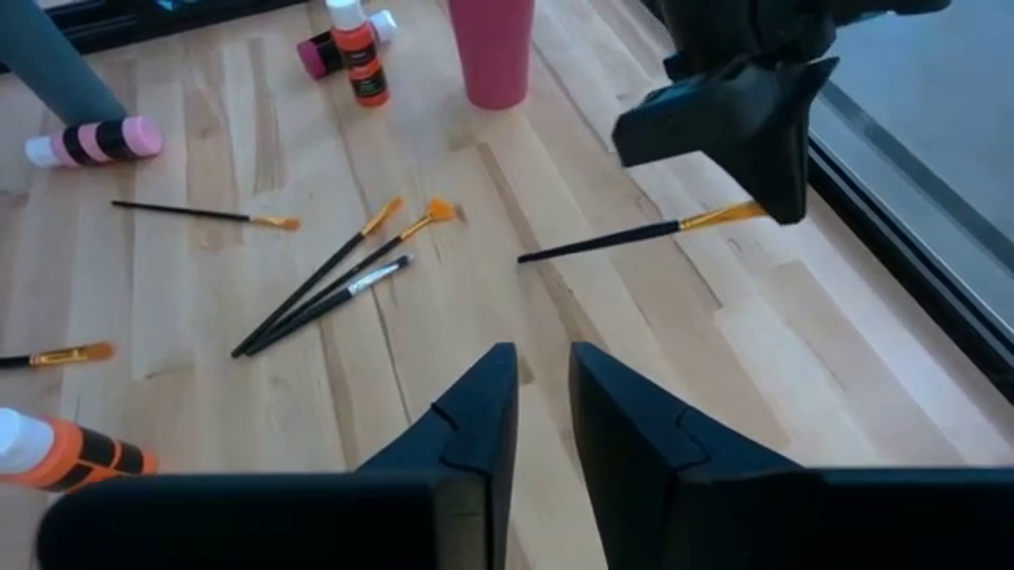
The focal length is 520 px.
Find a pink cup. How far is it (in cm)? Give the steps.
Position in the image: (491, 73)
Opposite edges: (460, 54), (528, 54)
Size in the image = 528 - 460 = 68 px
True size ≈ 5.9 cm
Depth = focal length × true size / size in the image = 520 × 5.9 / 68 = 45.1 cm
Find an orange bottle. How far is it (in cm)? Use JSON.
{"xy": [354, 37], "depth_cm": 43.3}
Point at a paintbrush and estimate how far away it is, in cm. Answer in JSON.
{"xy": [265, 220], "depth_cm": 42.2}
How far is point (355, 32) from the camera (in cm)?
43.0
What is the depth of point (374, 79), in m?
0.469
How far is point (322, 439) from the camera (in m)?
0.329
